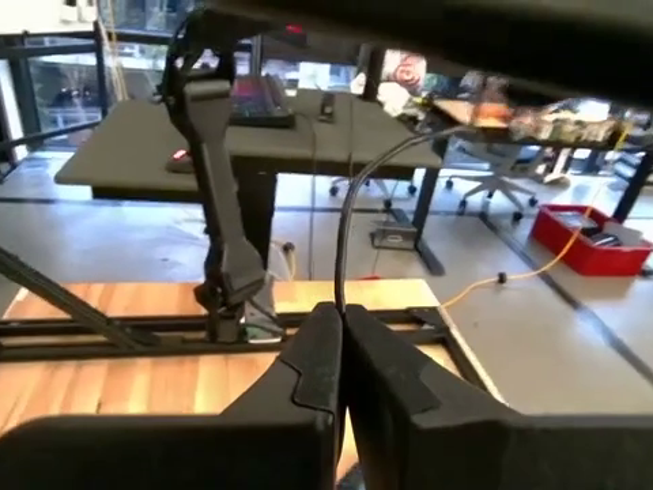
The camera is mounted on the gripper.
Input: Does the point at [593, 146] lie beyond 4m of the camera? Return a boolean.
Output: false
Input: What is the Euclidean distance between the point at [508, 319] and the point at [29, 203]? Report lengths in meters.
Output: roughly 2.67m
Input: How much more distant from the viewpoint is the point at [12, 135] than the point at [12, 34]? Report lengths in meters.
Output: roughly 0.41m
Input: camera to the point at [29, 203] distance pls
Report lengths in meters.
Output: roughly 2.42m
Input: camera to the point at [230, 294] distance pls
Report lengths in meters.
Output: roughly 0.61m
